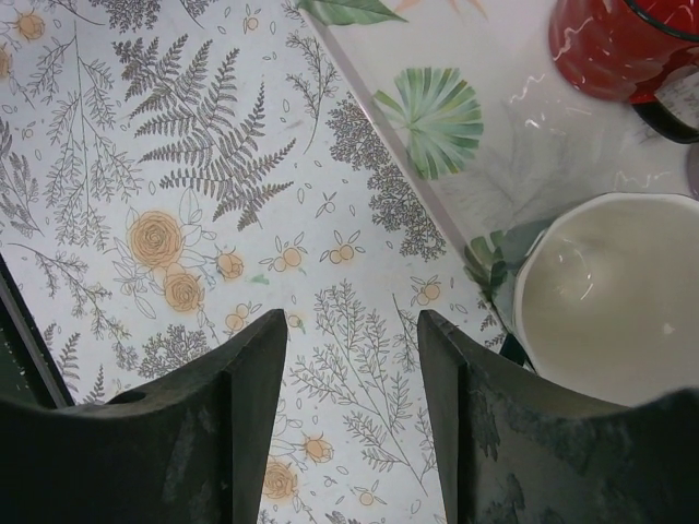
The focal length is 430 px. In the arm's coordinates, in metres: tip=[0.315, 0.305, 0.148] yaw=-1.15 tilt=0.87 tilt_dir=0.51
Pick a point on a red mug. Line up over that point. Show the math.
Red mug: at (619, 49)
Spot straight below the gripper: (372, 295)
Error right in the picture ~ 0.121 m
Error up in the picture ~ 0.120 m
Picture right, in the arm's axes = (cos(yaw), sin(yaw)) = (cos(-1.15), sin(-1.15)) = (0.408, -0.913)
Picture up, in the arm's axes = (-sin(yaw), cos(yaw)) = (0.913, 0.408)
Move = error right * picture right + error up * picture up = 0.121 * (0.408, -0.913) + 0.120 * (0.913, 0.408) = (0.159, -0.062) m
Target = tip + move = (0.315, 0.305) + (0.159, -0.062) = (0.474, 0.243) m
Length of the move = sqrt(0.159**2 + (-0.062)**2) = 0.171 m
Lined up before the move (within 0.02 m)? 0.171 >= 0.02, so no
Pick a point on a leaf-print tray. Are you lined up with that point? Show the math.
Leaf-print tray: at (498, 146)
Spot straight below the gripper: (372, 295)
Error right in the picture ~ 0.078 m
Error up in the picture ~ 0.092 m
Picture right, in the arm's axes = (cos(yaw), sin(yaw)) = (cos(-1.15), sin(-1.15)) = (0.408, -0.913)
Picture up, in the arm's axes = (-sin(yaw), cos(yaw)) = (0.913, 0.408)
Move = error right * picture right + error up * picture up = 0.078 * (0.408, -0.913) + 0.092 * (0.913, 0.408) = (0.116, -0.034) m
Target = tip + move = (0.315, 0.305) + (0.116, -0.034) = (0.431, 0.271) m
Length of the move = sqrt(0.116**2 + (-0.034)**2) = 0.121 m
Lined up (within 0.02 m)? 0.121 >= 0.02, so no
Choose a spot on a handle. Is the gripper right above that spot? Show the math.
Handle: at (656, 115)
Spot straight below the gripper: (372, 295)
Error right in the picture ~ 0.154 m
Error up in the picture ~ 0.100 m
Picture right, in the arm's axes = (cos(yaw), sin(yaw)) = (cos(-1.15), sin(-1.15)) = (0.408, -0.913)
Picture up, in the arm's axes = (-sin(yaw), cos(yaw)) = (0.913, 0.408)
Move = error right * picture right + error up * picture up = 0.154 * (0.408, -0.913) + 0.100 * (0.913, 0.408) = (0.154, -0.100) m
Target = tip + move = (0.315, 0.305) + (0.154, -0.100) = (0.469, 0.205) m
Length of the move = sqrt(0.154**2 + (-0.100)**2) = 0.184 m
Lined up (within 0.02 m)? 0.184 >= 0.02, so no
